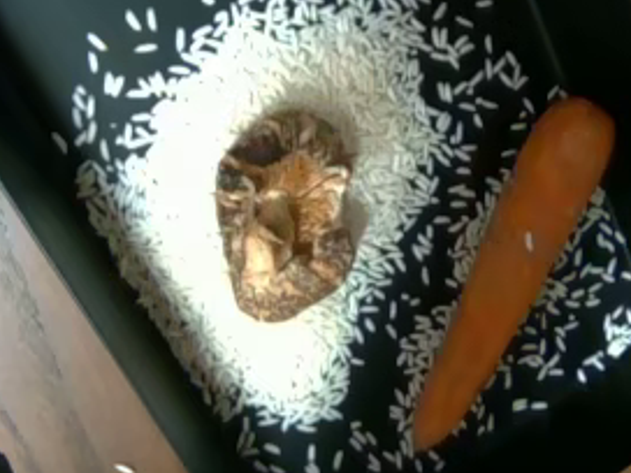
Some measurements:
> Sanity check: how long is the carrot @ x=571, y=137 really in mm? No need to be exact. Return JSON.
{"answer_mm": 134}
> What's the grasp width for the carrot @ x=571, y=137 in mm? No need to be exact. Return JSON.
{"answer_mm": 24}
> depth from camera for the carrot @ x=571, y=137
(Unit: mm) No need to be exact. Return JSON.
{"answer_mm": 251}
